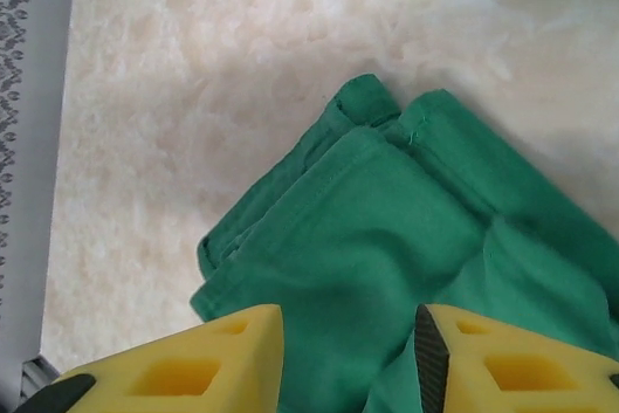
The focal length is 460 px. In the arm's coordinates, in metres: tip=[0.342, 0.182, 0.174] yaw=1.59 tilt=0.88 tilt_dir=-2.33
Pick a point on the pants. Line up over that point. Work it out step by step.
Pants: at (362, 241)
Spot straight below the gripper: (557, 262)
Offset right in the picture ≈ -0.107 m
Offset up in the picture ≈ 0.005 m
Picture right, in the arm's axes = (cos(yaw), sin(yaw)) = (cos(1.59), sin(1.59)) = (-0.019, 1.000)
Picture up, in the arm's axes = (-sin(yaw), cos(yaw)) = (-1.000, -0.019)
Move = offset right × picture right + offset up × picture up = -0.107 × (-0.019, 1.000) + 0.005 × (-1.000, -0.019) = (-0.003, -0.107) m
Goal = tip + move = (0.342, 0.182) + (-0.003, -0.107) = (0.339, 0.075) m
Distance to move = √((-0.003)² + (-0.107)²) = 0.107 m
Lined up to begin with (within 0.02 m)? 0.107 ≥ 0.02, so no
